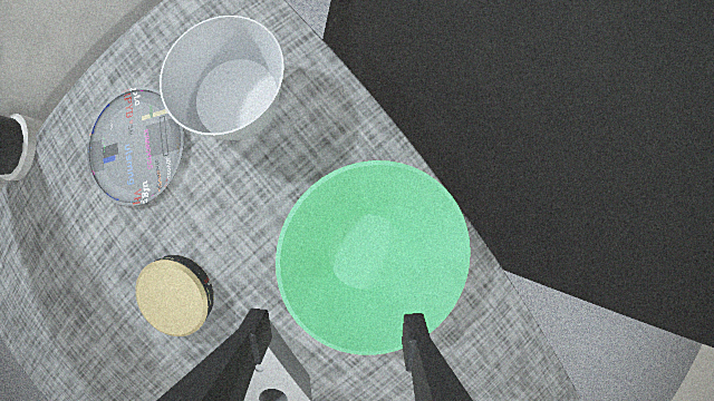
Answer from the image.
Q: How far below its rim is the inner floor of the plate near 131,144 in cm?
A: 0.8
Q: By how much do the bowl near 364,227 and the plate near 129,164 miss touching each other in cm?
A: 13.8
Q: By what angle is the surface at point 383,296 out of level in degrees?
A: 48
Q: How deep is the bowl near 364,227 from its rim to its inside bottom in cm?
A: 5.6
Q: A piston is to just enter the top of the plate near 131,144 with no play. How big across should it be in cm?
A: 12.6
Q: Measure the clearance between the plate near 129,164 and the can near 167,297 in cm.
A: 6.1
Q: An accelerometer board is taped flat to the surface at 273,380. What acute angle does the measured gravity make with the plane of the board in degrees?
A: 90
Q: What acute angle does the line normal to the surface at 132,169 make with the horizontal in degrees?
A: 90
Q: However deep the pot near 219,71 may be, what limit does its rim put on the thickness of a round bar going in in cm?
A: 10.6
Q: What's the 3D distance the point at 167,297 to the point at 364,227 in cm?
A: 22.1
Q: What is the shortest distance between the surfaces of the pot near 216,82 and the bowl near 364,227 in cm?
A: 7.2
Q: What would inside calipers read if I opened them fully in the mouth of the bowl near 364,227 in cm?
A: 18.0
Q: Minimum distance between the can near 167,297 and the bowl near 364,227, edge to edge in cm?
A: 8.5
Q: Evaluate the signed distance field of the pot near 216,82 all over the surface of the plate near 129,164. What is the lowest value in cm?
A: 1.6
